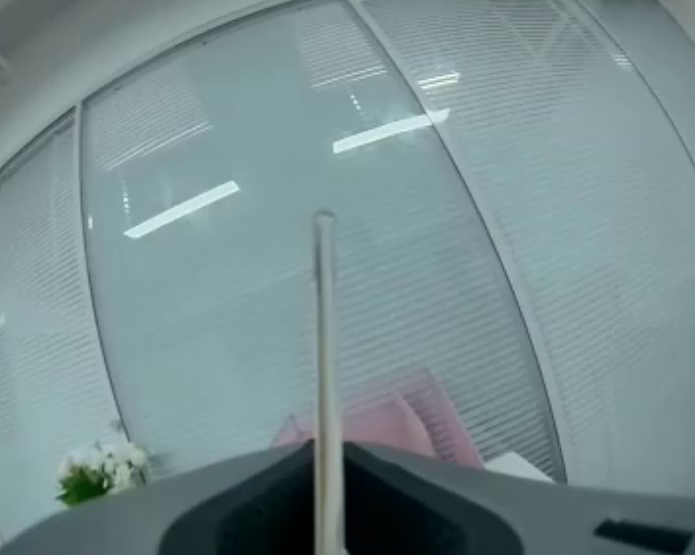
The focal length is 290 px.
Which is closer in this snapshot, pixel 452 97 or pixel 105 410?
pixel 105 410

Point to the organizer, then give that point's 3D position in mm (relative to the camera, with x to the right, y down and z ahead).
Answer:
(387, 416), at (91, 306, 607)

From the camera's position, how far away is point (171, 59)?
91.2 cm

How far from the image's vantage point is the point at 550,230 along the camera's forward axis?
2.395 ft

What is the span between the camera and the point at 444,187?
2.521 ft

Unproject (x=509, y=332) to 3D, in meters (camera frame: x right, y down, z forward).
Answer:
(0.409, 0.133, 0.691)

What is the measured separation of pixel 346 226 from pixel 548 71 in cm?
96.4

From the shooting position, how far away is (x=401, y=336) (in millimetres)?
689

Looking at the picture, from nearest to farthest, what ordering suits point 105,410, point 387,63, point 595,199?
point 105,410, point 595,199, point 387,63

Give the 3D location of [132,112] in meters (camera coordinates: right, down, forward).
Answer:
(-0.762, -0.615, 0.858)

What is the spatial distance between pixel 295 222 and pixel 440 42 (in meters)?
0.83

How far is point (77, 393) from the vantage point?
64.9 cm

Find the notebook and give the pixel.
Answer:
(322, 393)

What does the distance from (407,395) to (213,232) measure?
639mm

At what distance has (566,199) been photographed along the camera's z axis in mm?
750

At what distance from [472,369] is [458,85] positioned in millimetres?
842

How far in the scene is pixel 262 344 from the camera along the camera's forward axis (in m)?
0.68

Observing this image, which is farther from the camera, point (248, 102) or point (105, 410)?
point (248, 102)

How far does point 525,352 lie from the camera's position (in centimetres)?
67.6
